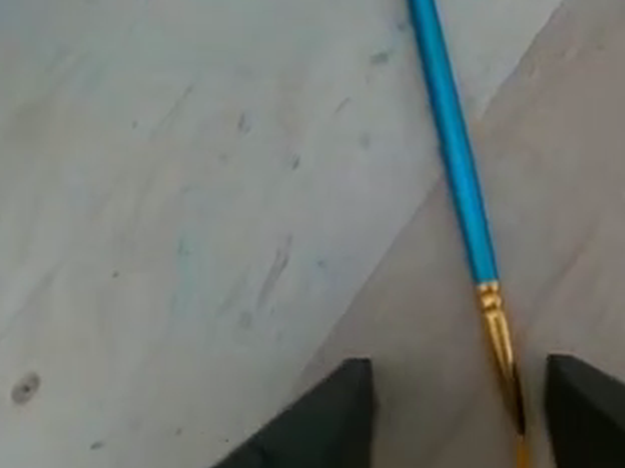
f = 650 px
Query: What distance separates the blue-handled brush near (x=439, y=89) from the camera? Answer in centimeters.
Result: 10.6 cm
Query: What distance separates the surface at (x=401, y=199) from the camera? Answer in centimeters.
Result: 10.7 cm
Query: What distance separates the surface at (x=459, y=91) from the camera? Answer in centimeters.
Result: 10.9 cm
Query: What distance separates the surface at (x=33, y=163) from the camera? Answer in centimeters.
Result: 11.5 cm
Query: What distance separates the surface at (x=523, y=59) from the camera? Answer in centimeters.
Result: 10.8 cm
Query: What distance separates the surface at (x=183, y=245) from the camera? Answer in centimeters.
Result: 11.0 cm
